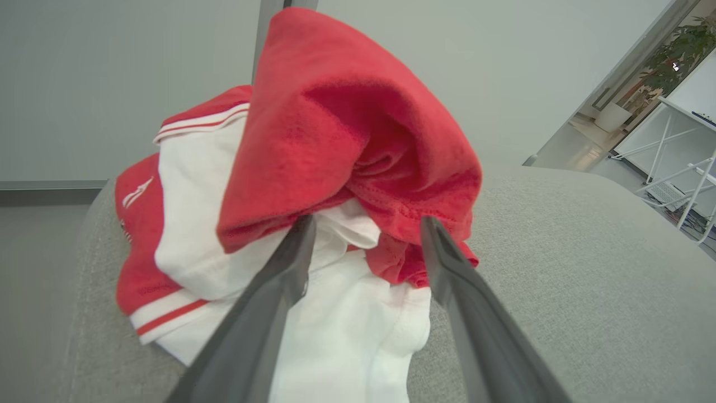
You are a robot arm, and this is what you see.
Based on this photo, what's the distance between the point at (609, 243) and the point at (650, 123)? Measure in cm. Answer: Best guess: 331.7 centimetres.
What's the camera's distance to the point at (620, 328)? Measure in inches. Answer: Its depth is about 8.9 inches.
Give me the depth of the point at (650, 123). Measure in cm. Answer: The camera is 244.1 centimetres from the point at (650, 123).
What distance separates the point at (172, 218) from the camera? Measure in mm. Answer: 130 millimetres.
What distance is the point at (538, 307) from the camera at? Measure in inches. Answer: Somewhere near 8.4 inches.
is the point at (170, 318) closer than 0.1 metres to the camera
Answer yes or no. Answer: no
